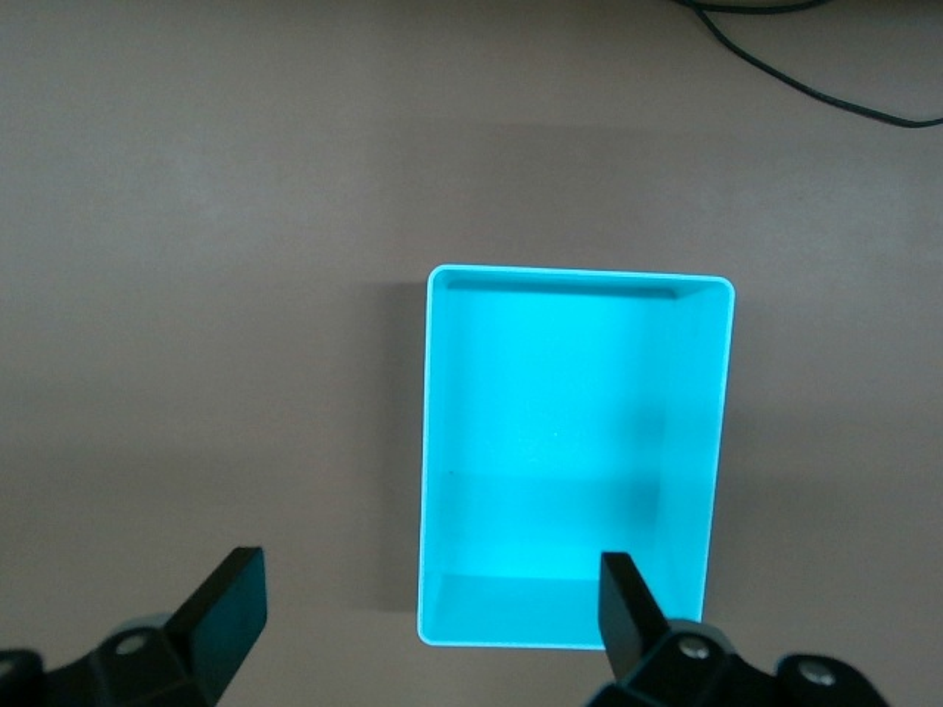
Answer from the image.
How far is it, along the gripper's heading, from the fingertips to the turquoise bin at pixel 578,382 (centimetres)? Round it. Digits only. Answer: 39
